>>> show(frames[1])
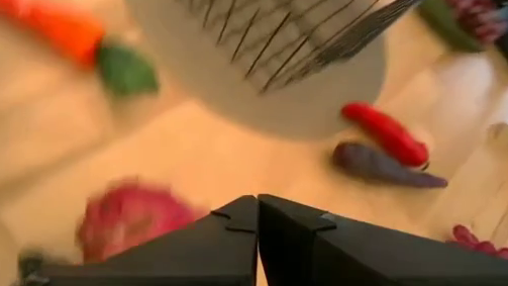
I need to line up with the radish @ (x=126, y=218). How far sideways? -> Left: 0.071 m.
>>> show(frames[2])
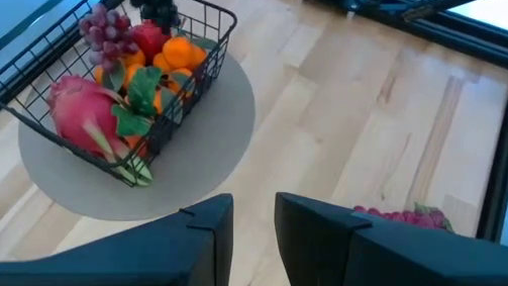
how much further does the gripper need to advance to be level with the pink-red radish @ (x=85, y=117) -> 0.319 m.
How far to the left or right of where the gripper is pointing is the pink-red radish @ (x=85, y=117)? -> Left: 0.188 m.
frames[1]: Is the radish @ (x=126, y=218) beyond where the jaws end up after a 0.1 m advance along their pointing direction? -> No.
